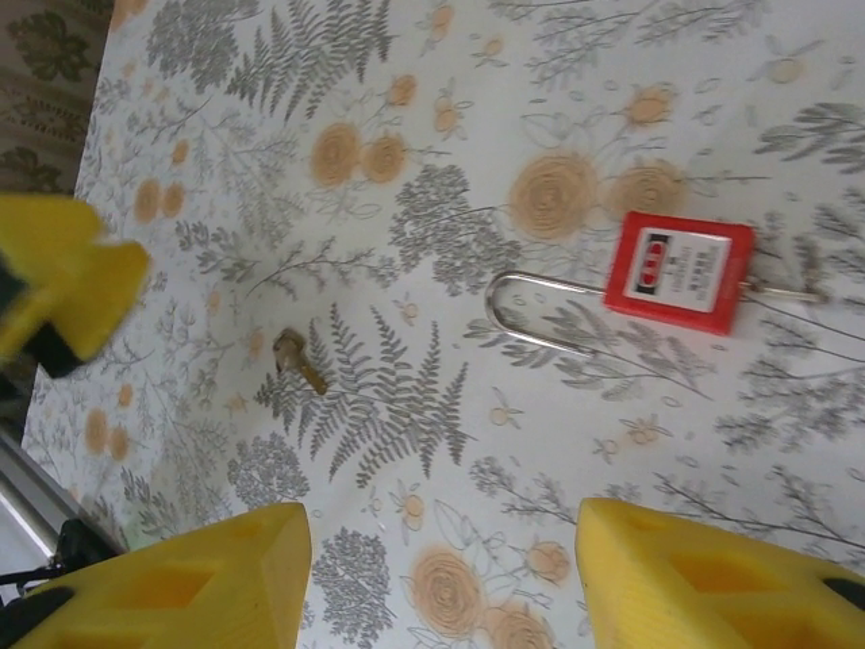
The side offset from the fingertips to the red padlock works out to 8.7 cm to the right.
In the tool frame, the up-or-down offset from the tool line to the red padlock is 0.6 cm up.
